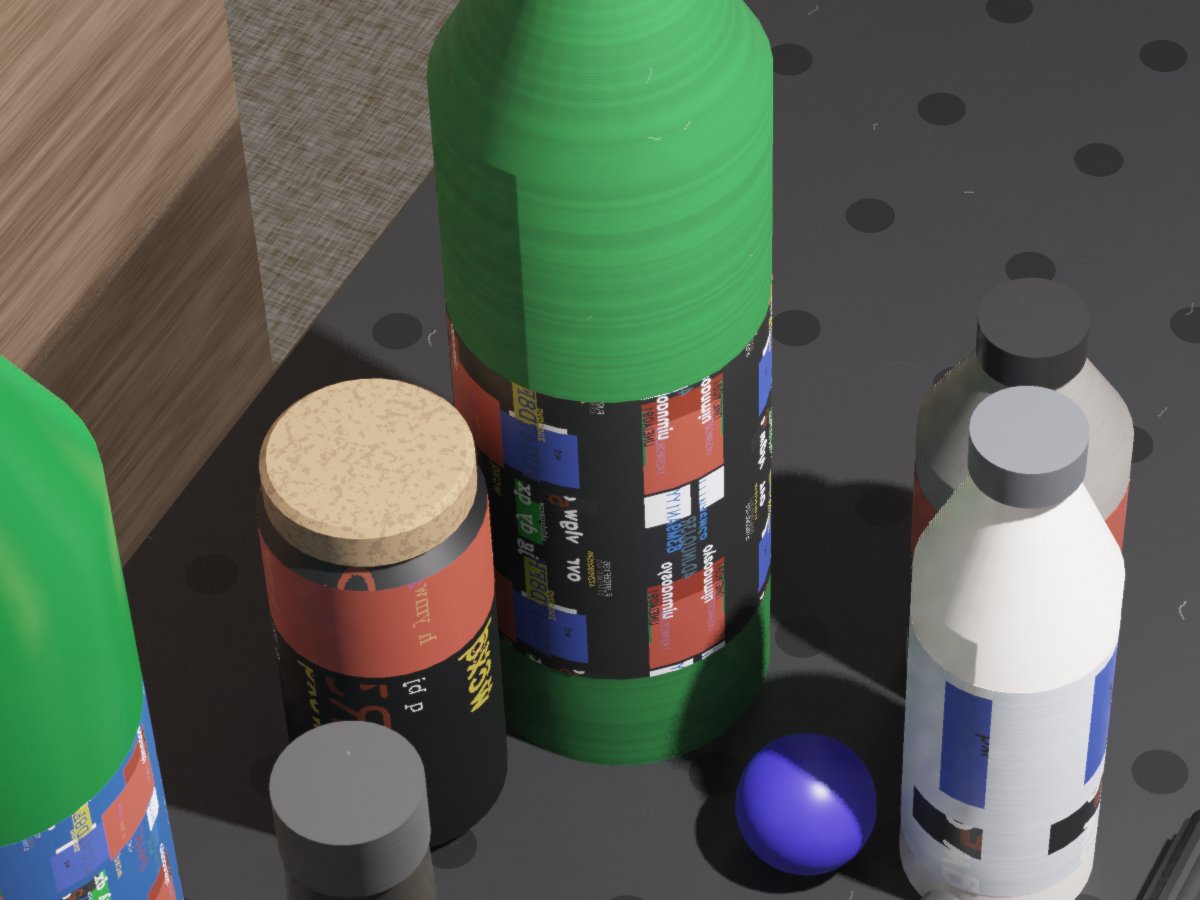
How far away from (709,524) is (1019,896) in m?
0.135

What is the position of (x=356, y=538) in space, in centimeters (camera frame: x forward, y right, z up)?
(99.8, -6.3, -2.3)

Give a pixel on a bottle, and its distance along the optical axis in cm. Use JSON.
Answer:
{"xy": [1011, 663], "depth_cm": 99.2}

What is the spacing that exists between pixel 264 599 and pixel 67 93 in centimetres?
67.2

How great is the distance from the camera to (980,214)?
1270 millimetres

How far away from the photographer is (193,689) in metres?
1.145

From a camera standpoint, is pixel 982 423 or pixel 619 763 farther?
pixel 619 763

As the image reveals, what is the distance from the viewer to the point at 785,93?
4.304 ft

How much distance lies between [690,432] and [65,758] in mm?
205

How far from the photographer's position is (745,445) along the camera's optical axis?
104.7 centimetres

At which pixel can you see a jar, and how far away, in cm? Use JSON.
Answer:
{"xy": [387, 583], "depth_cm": 101.0}

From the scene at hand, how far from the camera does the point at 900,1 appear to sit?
1.342 m

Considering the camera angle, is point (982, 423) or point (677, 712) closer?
point (982, 423)

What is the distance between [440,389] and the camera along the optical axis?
4.015 ft

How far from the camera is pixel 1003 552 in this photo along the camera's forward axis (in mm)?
977

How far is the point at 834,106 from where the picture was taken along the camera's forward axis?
1307 millimetres

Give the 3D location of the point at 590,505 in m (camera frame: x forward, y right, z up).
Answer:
(1.037, -0.003, -0.015)

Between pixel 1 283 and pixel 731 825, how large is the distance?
778 mm

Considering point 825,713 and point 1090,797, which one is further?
point 825,713
